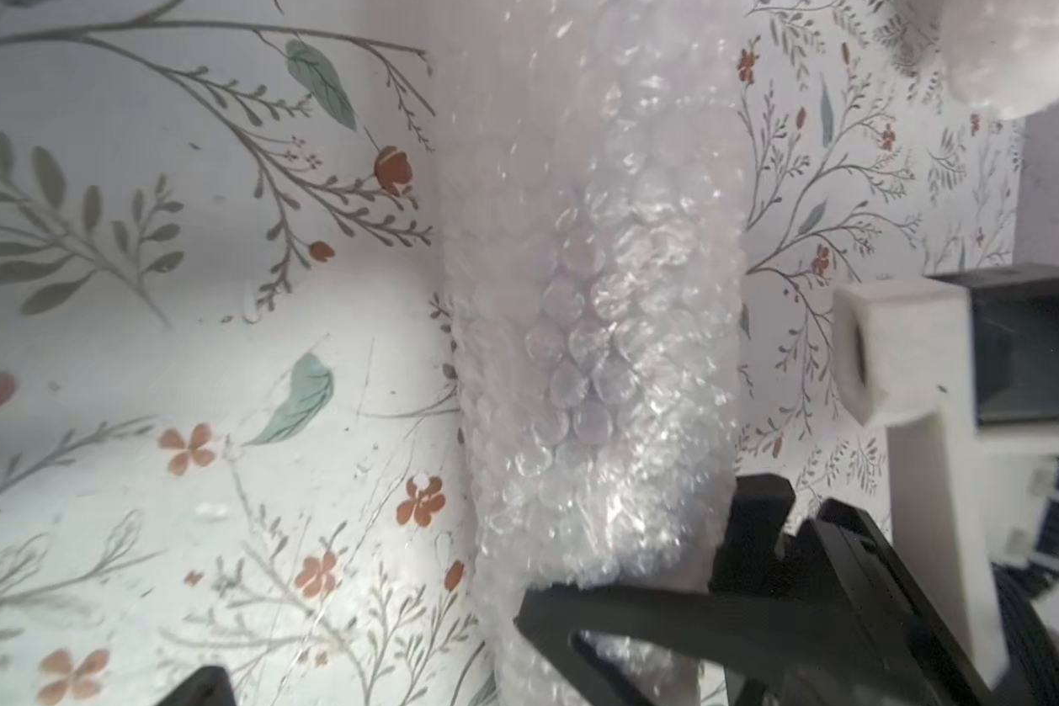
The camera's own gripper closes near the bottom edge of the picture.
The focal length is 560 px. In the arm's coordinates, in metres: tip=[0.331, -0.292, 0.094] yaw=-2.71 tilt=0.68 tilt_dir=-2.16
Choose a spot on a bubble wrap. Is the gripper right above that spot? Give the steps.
Bubble wrap: pixel (583, 34)
Where the gripper would land: (351, 531)
Offset right in the image ≈ 0.038 m
Offset up in the image ≈ 0.116 m
Image right, in the arm's axes = (cos(yaw), sin(yaw)) = (cos(-2.71), sin(-2.71)) = (-0.908, -0.418)
Image up, in the arm's axes = (-sin(yaw), cos(yaw)) = (0.418, -0.908)
Move = offset right * image right + offset up * image up = 0.038 * (-0.908, -0.418) + 0.116 * (0.418, -0.908) = (0.014, -0.121) m
Target = tip + move = (0.331, -0.292) + (0.014, -0.121) = (0.345, -0.413) m
Distance to move = sqrt(0.014^2 + (-0.121)^2) = 0.122 m
Lined up (within 0.02 m)? 0.122 >= 0.02, so no
